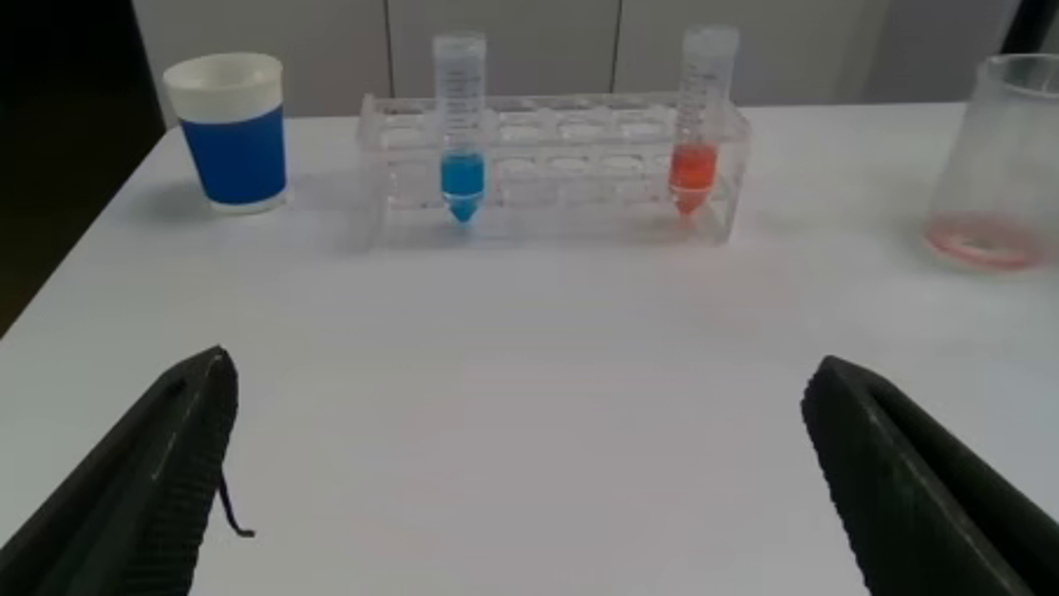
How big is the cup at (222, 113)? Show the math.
True span ~ 10.7 cm
Edge pixels: (221, 54), (226, 211)
Span in pixels = sqrt((226 - 221)**2 + (211 - 54)**2) = 157 px
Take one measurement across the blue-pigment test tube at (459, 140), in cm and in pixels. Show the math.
True span ~ 10.9 cm
Edge pixels: (459, 33), (459, 220)
Span in pixels = 220 - 33 = 187 px
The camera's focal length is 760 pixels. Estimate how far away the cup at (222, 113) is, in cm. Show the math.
Depth = focal length * true span / span in pixels = 760 * 10.7 / 157 = 51.8 cm
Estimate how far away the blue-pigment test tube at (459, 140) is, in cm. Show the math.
Depth = focal length * true span / span in pixels = 760 * 10.9 / 187 = 44.3 cm
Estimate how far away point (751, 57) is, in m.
1.16
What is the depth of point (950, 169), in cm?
45.5
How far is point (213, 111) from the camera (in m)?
0.48
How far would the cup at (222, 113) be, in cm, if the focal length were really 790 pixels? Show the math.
Depth = focal length * true span / span in pixels = 790 * 10.7 / 157 = 53.8 cm
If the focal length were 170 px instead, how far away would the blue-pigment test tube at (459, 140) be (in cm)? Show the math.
Depth = focal length * true span / span in pixels = 170 * 10.9 / 187 = 9.9 cm
